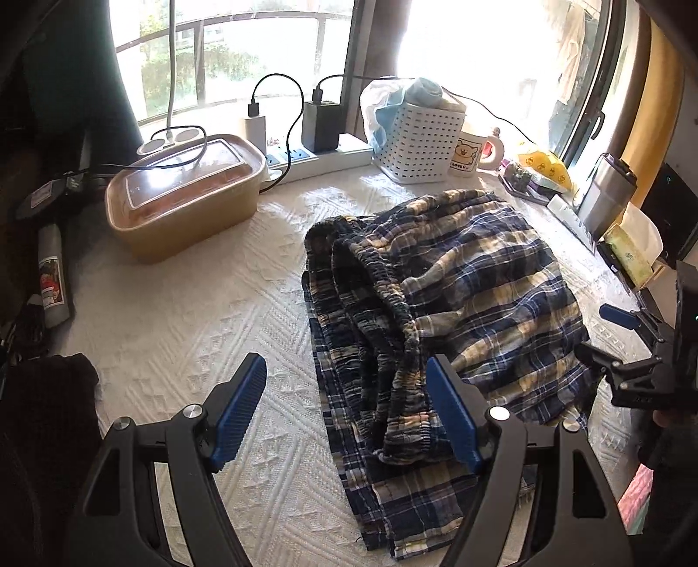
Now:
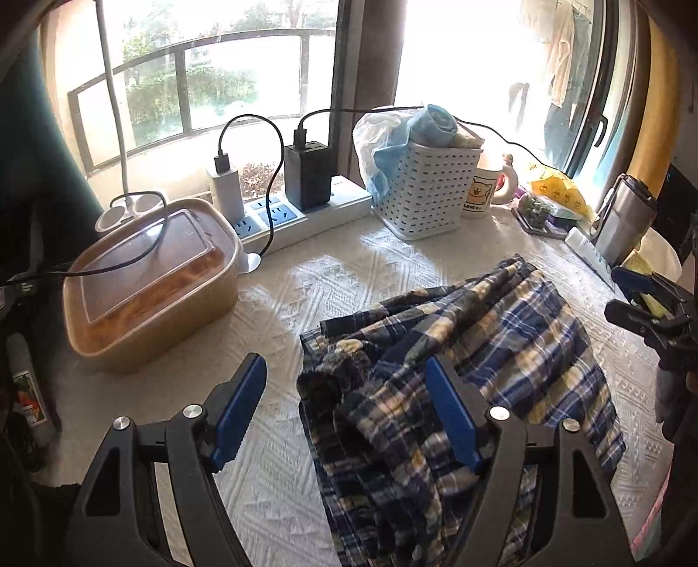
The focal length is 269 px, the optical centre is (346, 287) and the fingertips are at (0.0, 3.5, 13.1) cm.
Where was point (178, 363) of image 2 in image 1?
[201, 253]
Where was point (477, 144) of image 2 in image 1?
[460, 109]
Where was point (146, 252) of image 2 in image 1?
[188, 162]
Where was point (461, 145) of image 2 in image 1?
[447, 108]
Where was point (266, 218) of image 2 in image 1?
[285, 156]
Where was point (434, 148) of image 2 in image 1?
[423, 107]
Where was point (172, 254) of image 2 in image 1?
[209, 165]
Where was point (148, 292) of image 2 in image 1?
[186, 188]
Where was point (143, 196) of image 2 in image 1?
[184, 130]
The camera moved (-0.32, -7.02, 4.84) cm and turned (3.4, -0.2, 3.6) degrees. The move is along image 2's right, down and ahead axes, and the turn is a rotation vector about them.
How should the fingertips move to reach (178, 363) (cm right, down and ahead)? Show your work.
Match in image 1: (201, 253)
Lens distortion: too large to triangulate
Estimated depth: about 17.6 cm
Right of the camera: about -13.3 cm
Down from the camera: about 6.0 cm
From the fingertips = (right, down, depth) - fingertips = (-13.3, 6.0, 17.6) - (0.0, 3.5, 13.1) = (-13.3, 2.5, 4.5) cm
If I closed now, would that point be between the fingertips? no
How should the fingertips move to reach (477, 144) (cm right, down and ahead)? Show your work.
Match in image 1: (460, 109)
Lens distortion: too large to triangulate
Estimated depth: about 22.7 cm
Right of the camera: about 13.6 cm
Down from the camera: about -14.9 cm
From the fingertips = (right, down, depth) - fingertips = (13.6, -14.9, 22.7) - (0.0, 3.5, 13.1) = (13.6, -18.4, 9.6) cm
If I closed now, would that point be between the fingertips? no
